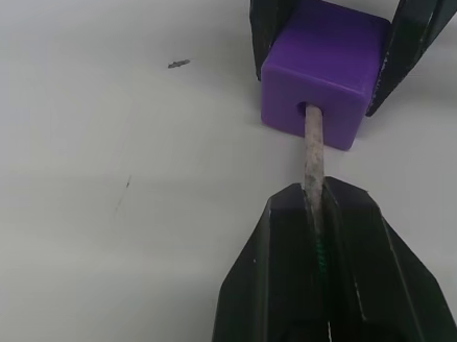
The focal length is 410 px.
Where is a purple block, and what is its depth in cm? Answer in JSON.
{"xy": [321, 70], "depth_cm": 10.6}
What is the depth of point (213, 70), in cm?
13.6
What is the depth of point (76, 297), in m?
0.101
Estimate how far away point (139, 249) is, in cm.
10.7
